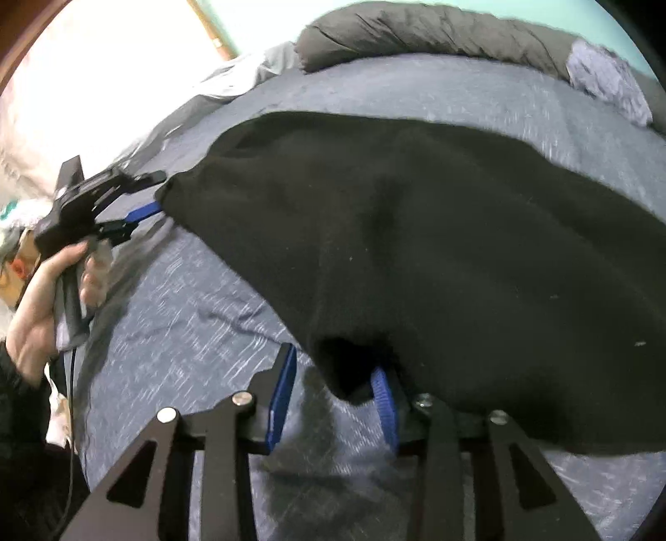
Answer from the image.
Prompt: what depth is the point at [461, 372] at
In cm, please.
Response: 9.0 centimeters

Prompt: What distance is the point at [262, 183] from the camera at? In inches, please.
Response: 7.8 inches

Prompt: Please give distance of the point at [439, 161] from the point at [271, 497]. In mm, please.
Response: 229 millimeters

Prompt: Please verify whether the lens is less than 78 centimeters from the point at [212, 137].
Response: yes

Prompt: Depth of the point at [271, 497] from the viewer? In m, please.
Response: 0.095 meters

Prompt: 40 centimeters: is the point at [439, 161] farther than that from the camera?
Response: no

